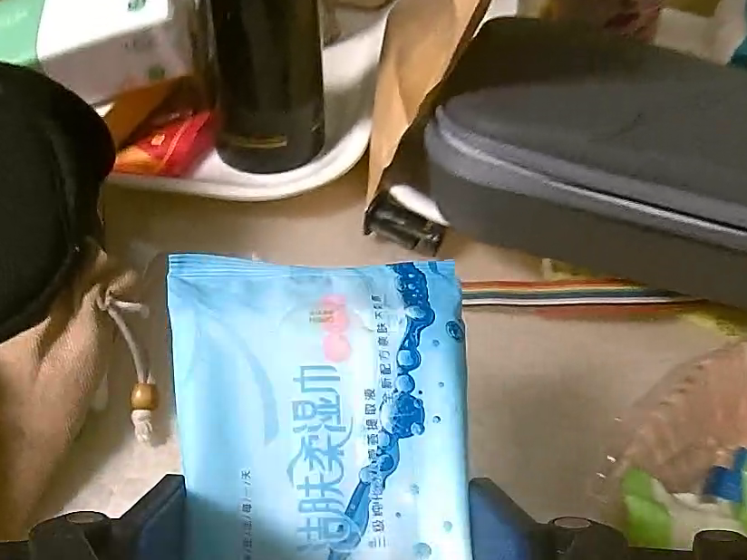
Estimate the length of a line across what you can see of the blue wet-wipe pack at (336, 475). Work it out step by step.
Real size ≈ 5.7 cm
Edge pixels: (181, 475), (467, 475)
Apparent size = 467 - 181 = 286 px
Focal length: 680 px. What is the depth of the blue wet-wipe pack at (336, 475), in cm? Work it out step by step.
Depth = focal length · real size / apparent size = 680 · 5.7 / 286 = 13.6 cm
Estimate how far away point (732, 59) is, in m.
0.380
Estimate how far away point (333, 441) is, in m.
0.134
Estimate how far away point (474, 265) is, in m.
0.333
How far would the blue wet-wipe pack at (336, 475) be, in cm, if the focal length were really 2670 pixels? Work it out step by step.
Depth = focal length · real size / apparent size = 2670 · 5.7 / 286 = 53.2 cm
